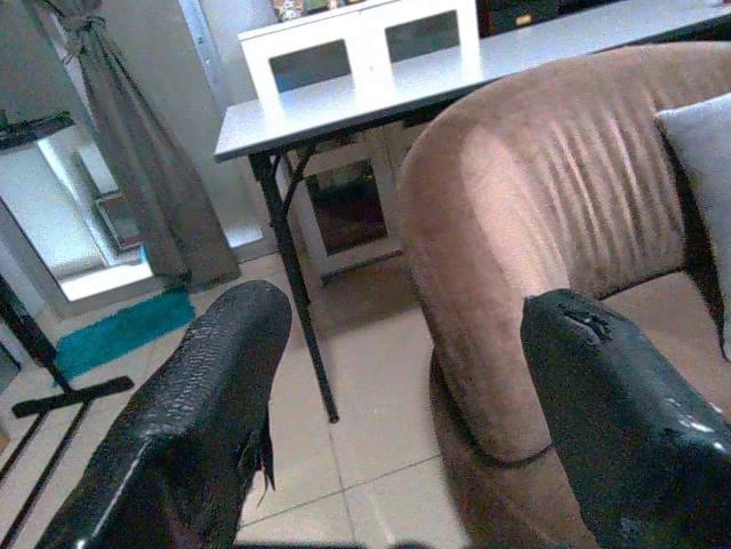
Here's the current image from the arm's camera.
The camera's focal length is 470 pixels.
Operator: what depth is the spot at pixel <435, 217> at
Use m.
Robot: 0.559 metres
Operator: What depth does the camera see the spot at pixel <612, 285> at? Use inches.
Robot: 30.4 inches
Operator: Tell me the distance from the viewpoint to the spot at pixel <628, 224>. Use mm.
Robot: 744 millimetres
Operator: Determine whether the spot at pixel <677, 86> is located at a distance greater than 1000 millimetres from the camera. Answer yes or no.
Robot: no
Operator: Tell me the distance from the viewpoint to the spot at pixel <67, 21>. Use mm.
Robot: 1306 millimetres
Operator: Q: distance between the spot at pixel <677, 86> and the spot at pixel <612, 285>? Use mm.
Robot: 337 millimetres
